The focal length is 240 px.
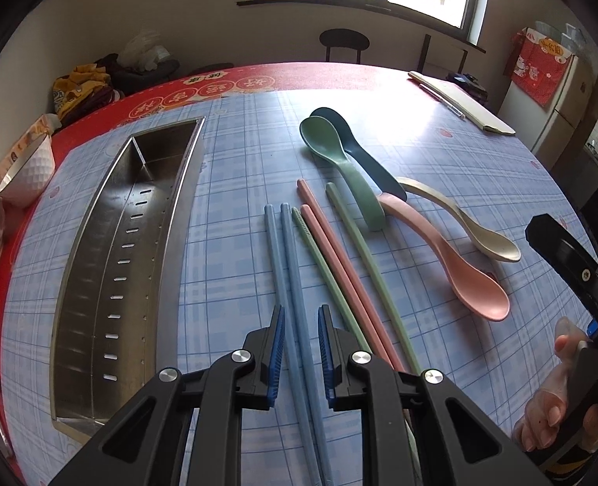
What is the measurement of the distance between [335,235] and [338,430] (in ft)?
0.441

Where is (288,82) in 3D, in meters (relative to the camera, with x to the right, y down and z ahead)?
(-0.019, -0.285, 0.358)

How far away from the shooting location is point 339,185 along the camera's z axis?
0.682 feet

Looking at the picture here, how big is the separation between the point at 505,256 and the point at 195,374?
0.760ft

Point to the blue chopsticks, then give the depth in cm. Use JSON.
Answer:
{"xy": [292, 271], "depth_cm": 16.1}

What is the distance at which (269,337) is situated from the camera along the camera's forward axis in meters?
0.090

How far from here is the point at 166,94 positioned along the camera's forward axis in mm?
361

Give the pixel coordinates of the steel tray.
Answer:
(87, 302)

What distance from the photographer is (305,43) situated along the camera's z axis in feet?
2.898

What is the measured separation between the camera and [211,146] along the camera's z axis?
0.793ft

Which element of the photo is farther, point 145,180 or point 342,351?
point 145,180

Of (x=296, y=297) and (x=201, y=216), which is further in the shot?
(x=201, y=216)

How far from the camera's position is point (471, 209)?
202 mm

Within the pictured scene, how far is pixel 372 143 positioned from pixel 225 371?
0.264 metres

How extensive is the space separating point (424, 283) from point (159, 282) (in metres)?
0.172

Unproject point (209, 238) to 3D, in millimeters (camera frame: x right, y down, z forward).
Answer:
(-68, -4, 174)

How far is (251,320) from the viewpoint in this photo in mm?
142

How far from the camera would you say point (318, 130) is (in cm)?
23.1
